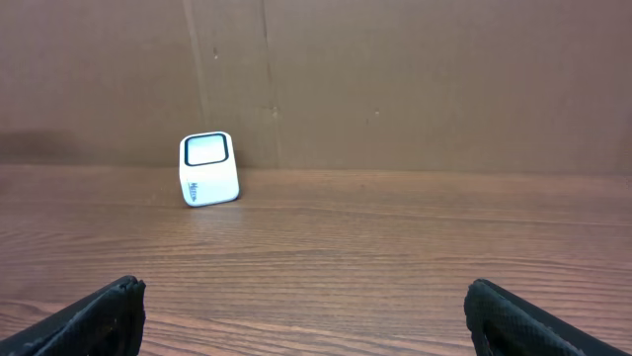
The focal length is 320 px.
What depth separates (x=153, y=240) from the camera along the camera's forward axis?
0.447 meters

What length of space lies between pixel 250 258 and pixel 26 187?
1.826ft

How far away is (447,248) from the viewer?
1.317 ft

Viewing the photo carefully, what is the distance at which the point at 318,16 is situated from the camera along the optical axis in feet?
1.753

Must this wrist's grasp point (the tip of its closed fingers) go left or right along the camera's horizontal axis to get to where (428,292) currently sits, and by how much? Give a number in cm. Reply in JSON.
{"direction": "right", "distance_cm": 12.2}

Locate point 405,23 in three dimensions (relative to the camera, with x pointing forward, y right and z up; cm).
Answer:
(51.6, 15.0, 24.8)

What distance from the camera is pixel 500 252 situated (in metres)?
0.391

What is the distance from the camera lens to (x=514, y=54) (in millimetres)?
508

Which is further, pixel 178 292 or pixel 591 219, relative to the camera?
pixel 591 219

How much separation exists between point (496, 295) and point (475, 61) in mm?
540

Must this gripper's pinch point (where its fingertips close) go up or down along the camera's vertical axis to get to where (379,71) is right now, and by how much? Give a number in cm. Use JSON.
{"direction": "up", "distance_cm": 21.6}

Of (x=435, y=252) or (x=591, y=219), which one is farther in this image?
(x=591, y=219)

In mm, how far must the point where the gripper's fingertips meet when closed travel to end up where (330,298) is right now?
261

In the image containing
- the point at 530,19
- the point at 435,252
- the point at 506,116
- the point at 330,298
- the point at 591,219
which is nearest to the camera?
the point at 330,298

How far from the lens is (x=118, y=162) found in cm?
73.2

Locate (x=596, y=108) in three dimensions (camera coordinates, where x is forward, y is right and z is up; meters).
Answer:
(0.520, 0.465, 0.112)

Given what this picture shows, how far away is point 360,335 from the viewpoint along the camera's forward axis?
0.295m

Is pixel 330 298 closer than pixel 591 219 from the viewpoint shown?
Yes

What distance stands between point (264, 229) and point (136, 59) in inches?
17.37

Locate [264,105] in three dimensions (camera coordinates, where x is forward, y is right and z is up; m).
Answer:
(0.615, -0.094, 0.137)

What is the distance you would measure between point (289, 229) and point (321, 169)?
0.218 m

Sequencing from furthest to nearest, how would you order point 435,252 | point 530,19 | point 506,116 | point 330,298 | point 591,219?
point 506,116 > point 530,19 > point 591,219 > point 435,252 > point 330,298

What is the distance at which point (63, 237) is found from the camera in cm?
46.4

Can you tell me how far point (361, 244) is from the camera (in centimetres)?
41.8

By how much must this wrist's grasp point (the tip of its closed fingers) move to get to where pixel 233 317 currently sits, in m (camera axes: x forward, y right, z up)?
(0.226, -0.080, -0.107)

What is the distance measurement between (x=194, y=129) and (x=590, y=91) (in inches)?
28.01

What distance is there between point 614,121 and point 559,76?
123 mm
